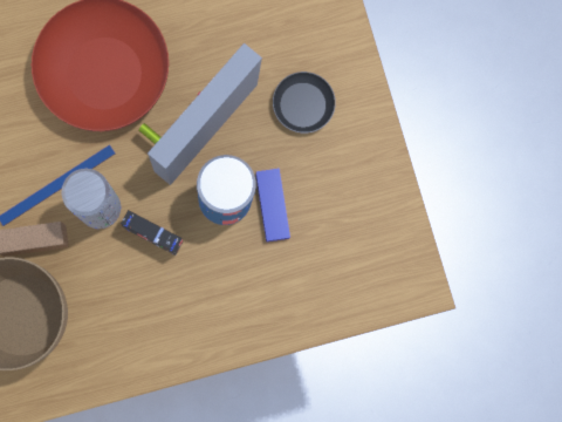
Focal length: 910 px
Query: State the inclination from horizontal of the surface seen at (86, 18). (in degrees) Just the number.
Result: 44
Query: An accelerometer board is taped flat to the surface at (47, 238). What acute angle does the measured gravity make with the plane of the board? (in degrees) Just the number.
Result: 90
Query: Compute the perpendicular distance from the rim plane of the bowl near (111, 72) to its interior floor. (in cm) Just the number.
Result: 4
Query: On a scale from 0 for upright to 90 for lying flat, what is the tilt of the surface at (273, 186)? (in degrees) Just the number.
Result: 90
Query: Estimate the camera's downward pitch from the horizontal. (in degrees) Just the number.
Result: 81
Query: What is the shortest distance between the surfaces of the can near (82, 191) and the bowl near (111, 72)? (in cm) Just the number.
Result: 6
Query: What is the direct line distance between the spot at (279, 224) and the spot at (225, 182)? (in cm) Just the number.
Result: 13
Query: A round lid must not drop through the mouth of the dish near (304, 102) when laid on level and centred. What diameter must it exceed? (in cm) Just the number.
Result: 8
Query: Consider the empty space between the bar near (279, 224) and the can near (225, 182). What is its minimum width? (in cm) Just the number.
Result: 1
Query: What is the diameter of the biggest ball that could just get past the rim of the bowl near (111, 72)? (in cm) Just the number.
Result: 17
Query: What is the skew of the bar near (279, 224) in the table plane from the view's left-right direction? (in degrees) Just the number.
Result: 81
